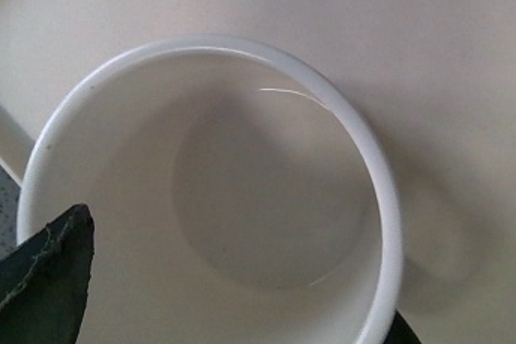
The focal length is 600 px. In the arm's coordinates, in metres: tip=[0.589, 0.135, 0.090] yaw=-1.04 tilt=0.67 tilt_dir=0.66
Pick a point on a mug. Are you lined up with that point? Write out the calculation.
Mug: pixel (237, 188)
Going straight down, the gripper lands at: (343, 201)
Gap right in the picture ≈ -0.039 m
Gap up in the picture ≈ 0.003 m
Picture right, in the arm's axes = (cos(yaw), sin(yaw)) = (cos(-1.04), sin(-1.04)) = (0.506, -0.862)
Picture up, in the arm's axes = (-sin(yaw), cos(yaw)) = (0.862, 0.506)
Move = gap right × picture right + gap up × picture up = -0.039 × (0.506, -0.862) + 0.003 × (0.862, 0.506) = (-0.017, 0.035) m
Target = tip + move = (0.589, 0.135) + (-0.017, 0.035) = (0.572, 0.170) m
Length of the move = √((-0.017)² + 0.035²) = 0.039 m
Lined up (within 0.02 m)? 0.039 ≥ 0.02, so no
